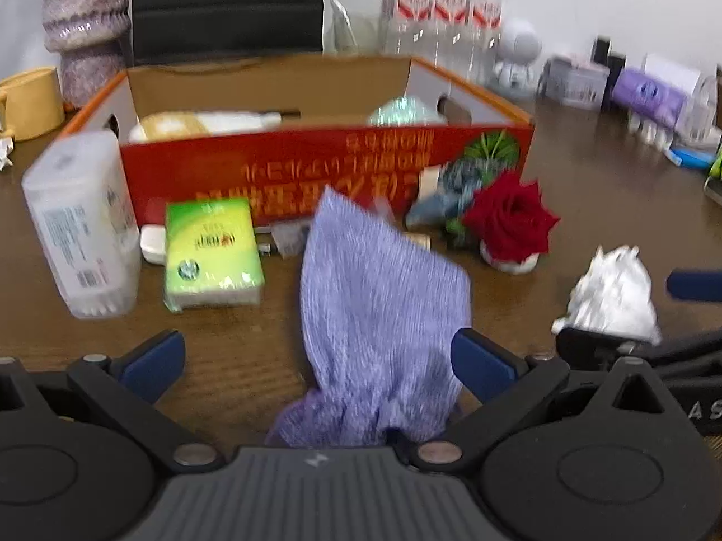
Prompt: How wide should I open the fingers to get around the green tissue pack? (Unit: centimeters) Format: JSON
Response: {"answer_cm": 4.8}

Prompt: From where this photo was taken, how far away is the green tissue pack? (Unit: centimeters) Format: JSON
Response: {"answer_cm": 20.5}

Prompt: how far apart the red cardboard box at (322, 146) and the yellow mug at (27, 100)
(Unit: centimeters) Format: JSON
Response: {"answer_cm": 40.9}

